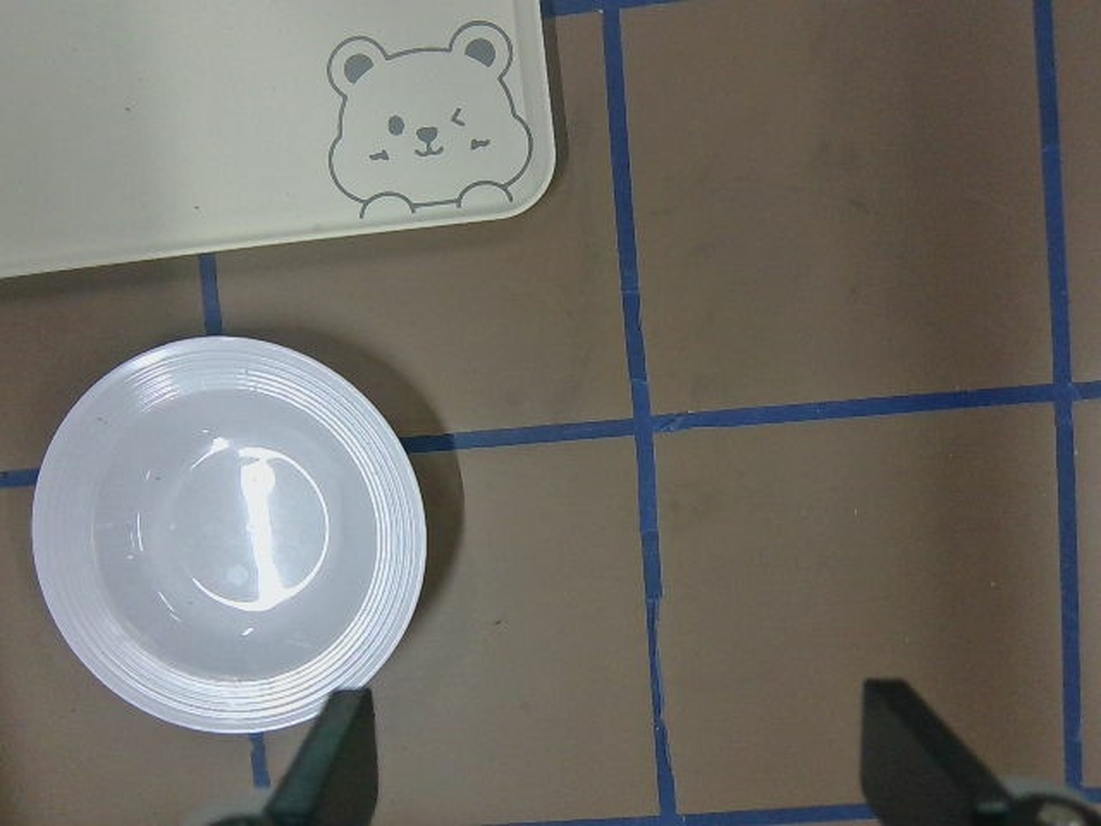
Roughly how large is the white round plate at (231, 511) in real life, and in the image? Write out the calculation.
Real span ≈ 22.7 cm
Edge pixels: (228, 338), (228, 732)
Span in the image = 732 - 338 = 394 px
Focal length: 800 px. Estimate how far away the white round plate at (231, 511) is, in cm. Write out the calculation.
Depth = focal length · real span / span in the image = 800 · 22.7 / 394 = 46.1 cm
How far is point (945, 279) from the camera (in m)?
0.45
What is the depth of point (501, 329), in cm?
46.5
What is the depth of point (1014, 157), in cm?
44.5
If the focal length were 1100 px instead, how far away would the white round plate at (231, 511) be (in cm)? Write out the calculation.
Depth = focal length · real span / span in the image = 1100 · 22.7 / 394 = 63.4 cm
